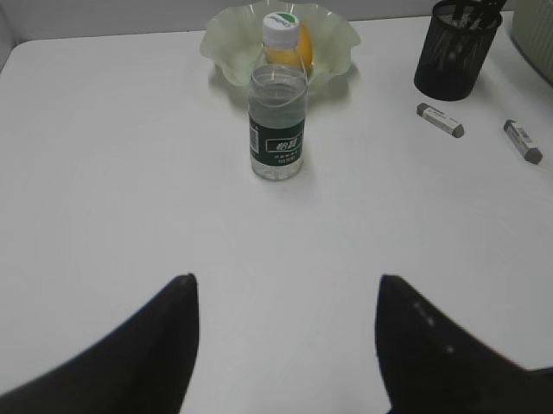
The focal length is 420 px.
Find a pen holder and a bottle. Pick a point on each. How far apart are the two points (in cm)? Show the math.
Pen holder: pixel (455, 49), depth ≈ 51.3 cm
Bottle: pixel (277, 99), depth ≈ 39.2 cm
Gap in the image plane ≈ 23.0 cm
Depth gap = 51.3 - 39.2 = 12.1 cm
Total distance = √(gap in the image plane² + depth gap²) = √(23.0² + 12.1²) = 26.0 cm
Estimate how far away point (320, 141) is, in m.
0.512
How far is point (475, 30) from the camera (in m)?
0.490
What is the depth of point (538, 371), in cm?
33.8
